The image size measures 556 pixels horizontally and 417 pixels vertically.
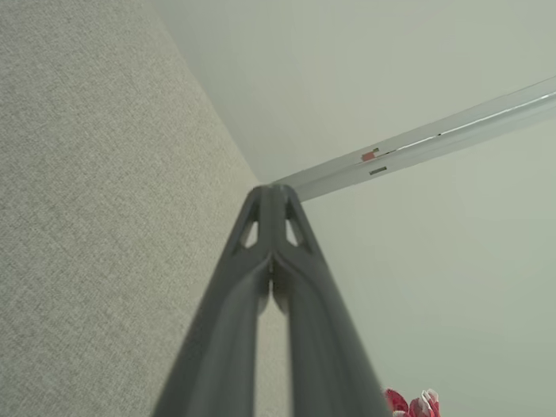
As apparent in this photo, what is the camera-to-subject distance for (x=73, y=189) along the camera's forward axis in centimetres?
20.6

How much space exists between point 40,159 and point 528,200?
85.2 cm

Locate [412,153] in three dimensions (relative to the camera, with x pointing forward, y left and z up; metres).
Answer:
(0.763, -0.260, 0.108)

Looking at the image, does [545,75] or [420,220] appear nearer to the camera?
[545,75]

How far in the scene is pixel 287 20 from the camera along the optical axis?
25.49 inches

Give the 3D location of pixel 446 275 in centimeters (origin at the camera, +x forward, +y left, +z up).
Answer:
(90.9, -37.8, -14.9)

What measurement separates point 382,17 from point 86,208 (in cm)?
59.9

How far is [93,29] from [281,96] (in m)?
0.487

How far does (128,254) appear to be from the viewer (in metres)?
0.230

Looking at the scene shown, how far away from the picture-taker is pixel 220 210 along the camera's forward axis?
1.146 feet

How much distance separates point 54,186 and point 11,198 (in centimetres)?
2.4

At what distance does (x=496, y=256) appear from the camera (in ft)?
2.842

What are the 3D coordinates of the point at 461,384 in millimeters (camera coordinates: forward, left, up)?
(1089, -484, -467)

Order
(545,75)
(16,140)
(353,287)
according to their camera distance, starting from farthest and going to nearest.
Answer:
(353,287)
(545,75)
(16,140)

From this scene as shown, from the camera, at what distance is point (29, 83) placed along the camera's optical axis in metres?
0.199

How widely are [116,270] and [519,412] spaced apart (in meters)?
1.280

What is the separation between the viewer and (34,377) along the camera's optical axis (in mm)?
164

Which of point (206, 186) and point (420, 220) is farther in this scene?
point (420, 220)

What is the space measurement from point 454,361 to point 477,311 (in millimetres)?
181

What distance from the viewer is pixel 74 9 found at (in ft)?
0.830

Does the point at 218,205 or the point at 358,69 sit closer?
the point at 218,205

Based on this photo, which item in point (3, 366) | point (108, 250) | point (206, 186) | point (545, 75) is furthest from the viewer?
point (545, 75)

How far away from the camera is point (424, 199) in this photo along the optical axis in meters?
0.814
